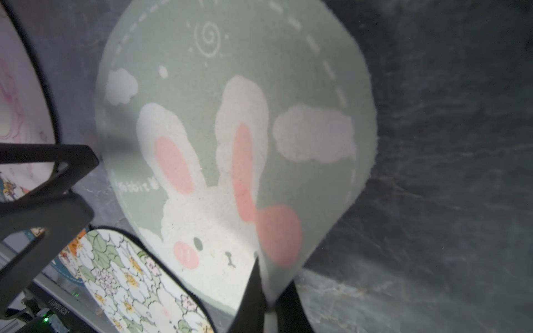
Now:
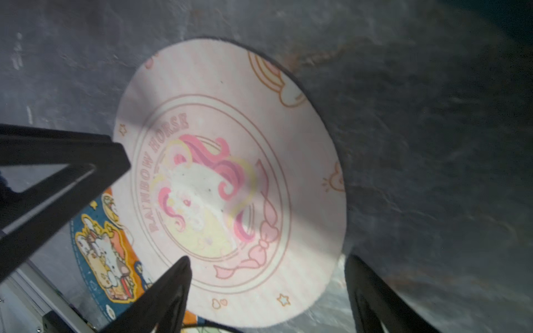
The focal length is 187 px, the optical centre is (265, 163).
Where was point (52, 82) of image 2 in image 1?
out of view
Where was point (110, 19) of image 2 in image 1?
out of view
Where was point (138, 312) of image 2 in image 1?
on the gripper
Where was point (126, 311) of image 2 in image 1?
on the gripper
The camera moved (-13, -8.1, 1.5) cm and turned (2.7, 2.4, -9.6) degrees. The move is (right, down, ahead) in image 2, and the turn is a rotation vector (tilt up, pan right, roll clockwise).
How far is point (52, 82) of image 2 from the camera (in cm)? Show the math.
Same point in image 1: out of view, so can't triangulate
Estimated depth: about 15.5 cm
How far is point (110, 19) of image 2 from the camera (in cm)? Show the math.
Same point in image 1: out of view, so can't triangulate
Estimated depth: about 11.7 cm
